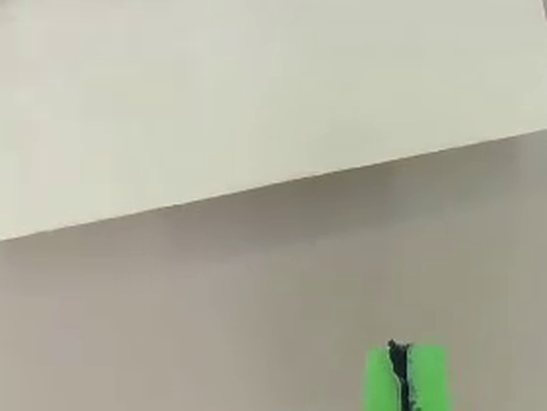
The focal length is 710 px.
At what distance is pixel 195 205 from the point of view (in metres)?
0.453

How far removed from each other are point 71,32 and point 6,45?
0.035 m

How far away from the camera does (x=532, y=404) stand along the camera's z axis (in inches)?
18.53

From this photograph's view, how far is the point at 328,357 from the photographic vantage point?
47.1 centimetres

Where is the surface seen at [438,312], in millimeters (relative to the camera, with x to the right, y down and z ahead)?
(110, 72, 458)

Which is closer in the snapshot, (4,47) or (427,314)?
(4,47)

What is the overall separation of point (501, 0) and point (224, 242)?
0.234 metres

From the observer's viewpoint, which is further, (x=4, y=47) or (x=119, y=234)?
(x=119, y=234)

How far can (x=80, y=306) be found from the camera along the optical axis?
474mm

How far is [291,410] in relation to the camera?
0.481 metres

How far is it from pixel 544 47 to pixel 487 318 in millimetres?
211

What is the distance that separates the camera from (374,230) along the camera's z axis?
44.9 cm

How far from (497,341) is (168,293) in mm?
226

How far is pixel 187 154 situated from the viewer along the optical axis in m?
0.332

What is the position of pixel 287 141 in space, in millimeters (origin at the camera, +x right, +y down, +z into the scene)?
(6, -30, 329)

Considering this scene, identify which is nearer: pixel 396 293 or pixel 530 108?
pixel 530 108

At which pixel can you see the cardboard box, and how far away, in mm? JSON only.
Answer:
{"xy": [226, 57], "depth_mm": 324}

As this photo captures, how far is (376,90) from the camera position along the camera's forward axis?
32.2 centimetres
